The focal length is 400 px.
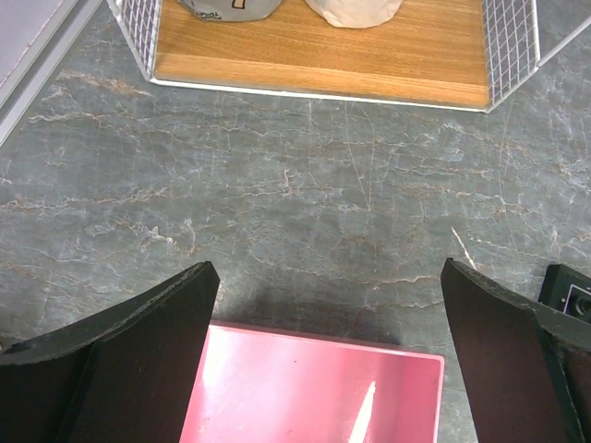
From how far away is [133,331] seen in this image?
0.090 meters

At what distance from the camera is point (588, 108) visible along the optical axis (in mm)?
369

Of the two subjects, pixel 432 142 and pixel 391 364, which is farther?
pixel 432 142

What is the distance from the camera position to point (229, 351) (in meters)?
0.299

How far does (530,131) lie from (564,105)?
0.168ft

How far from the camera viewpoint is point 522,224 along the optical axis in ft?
1.117

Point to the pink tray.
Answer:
(305, 388)

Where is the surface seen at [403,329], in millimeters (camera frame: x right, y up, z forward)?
(87, -87, 316)

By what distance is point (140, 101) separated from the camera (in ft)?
1.095

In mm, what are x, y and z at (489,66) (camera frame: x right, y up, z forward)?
(178, 142, 348)

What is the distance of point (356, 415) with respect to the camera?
29.6 cm

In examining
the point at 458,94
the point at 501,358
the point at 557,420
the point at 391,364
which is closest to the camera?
the point at 557,420

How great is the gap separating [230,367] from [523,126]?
13.20 inches

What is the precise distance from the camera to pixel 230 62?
0.334 meters

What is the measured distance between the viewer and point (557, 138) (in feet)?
1.180

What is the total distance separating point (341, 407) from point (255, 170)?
0.197m

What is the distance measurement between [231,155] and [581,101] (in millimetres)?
345
